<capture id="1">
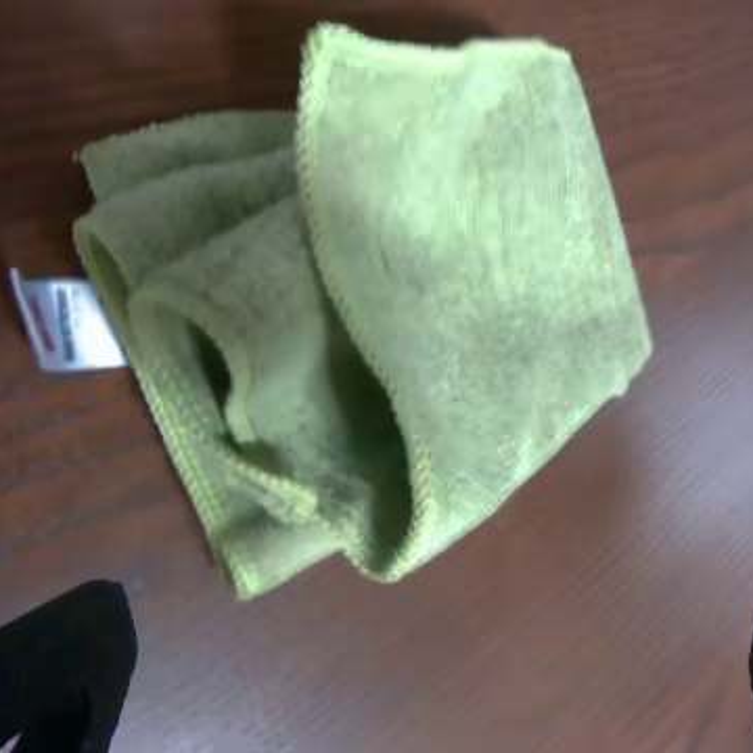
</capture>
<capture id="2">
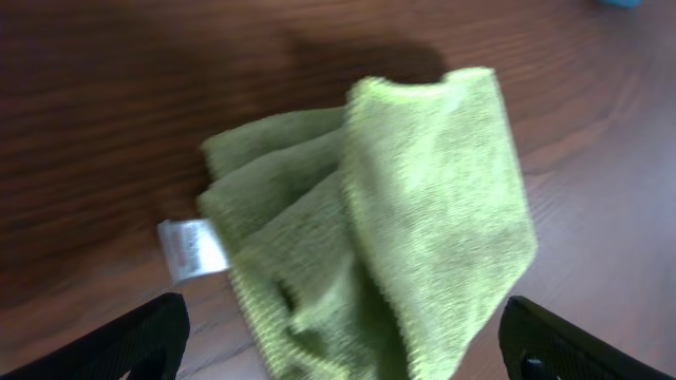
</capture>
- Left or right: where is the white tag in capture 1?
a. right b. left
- b
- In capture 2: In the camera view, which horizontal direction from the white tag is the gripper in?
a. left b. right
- b
